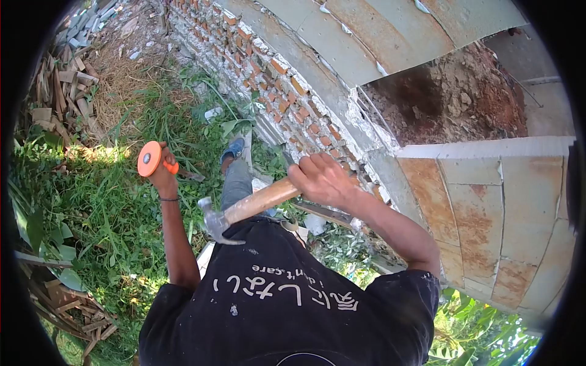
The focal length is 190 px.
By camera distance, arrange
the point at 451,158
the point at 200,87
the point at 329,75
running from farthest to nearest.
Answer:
1. the point at 200,87
2. the point at 329,75
3. the point at 451,158

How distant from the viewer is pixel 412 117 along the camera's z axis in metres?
0.884

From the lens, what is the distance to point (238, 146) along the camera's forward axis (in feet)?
4.076

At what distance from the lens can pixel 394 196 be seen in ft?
2.284

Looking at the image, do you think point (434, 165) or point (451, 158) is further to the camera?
point (434, 165)

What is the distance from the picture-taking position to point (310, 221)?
1613 millimetres

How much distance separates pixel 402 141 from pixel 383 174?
0.367 metres

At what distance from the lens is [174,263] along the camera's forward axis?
1.013 feet

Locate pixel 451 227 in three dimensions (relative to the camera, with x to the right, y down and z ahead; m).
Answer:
(0.578, 0.148, 0.503)

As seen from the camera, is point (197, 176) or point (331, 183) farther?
point (197, 176)

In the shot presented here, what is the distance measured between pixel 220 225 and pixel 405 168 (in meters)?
0.577

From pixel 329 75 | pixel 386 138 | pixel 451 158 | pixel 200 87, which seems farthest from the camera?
pixel 200 87

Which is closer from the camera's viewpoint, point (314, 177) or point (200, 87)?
point (314, 177)

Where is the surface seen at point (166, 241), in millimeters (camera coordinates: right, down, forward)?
(-276, 114, 318)

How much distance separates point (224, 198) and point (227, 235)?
252 mm

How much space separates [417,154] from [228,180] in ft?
2.164

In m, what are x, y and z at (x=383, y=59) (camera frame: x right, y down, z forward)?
(0.205, -0.303, 0.327)

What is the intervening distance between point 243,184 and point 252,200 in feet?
1.335

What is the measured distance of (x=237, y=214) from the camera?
0.286 metres

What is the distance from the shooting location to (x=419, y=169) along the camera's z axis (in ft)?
1.624

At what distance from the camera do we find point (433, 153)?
0.428 metres

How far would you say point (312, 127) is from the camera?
769mm

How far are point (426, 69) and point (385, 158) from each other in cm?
57.0
